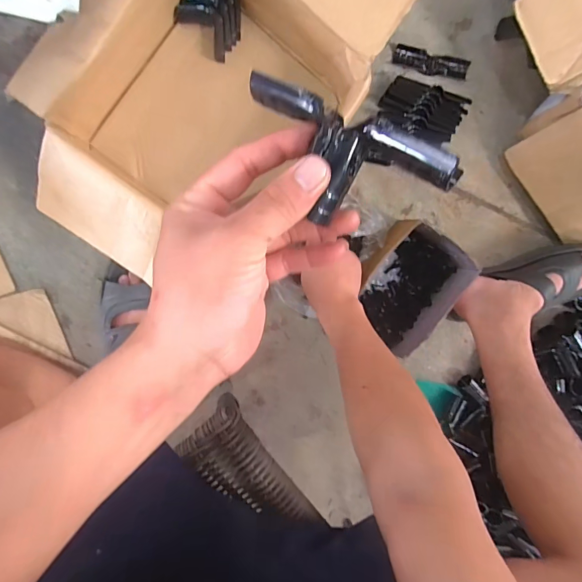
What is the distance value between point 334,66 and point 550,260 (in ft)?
1.567

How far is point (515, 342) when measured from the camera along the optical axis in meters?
0.582

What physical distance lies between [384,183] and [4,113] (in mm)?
592

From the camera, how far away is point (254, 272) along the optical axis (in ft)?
0.665

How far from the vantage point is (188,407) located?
0.225 metres

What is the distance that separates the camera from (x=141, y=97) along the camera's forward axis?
0.610 metres

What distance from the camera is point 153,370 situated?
7.69 inches

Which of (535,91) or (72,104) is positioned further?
(535,91)

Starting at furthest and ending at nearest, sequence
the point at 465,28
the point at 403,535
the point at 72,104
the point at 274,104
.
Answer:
the point at 465,28, the point at 72,104, the point at 403,535, the point at 274,104

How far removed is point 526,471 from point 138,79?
2.499 ft

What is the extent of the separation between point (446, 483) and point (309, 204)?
0.262m

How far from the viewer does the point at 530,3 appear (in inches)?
22.41

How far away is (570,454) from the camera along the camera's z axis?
1.583 ft

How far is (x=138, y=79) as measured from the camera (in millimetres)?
601

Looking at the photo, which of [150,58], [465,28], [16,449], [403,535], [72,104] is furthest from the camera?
[465,28]

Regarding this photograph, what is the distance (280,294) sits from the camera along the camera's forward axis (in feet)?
2.113

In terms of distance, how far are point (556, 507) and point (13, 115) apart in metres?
0.888

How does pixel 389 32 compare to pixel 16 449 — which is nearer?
pixel 16 449

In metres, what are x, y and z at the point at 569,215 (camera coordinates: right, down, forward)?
(0.467, -0.127, 0.662)

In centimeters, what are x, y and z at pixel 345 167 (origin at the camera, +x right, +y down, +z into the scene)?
(3.0, -6.9, 22.1)

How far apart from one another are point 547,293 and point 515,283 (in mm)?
52

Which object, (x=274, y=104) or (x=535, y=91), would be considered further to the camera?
(x=535, y=91)

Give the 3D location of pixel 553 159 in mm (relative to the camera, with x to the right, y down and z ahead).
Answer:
(414, -207, 623)
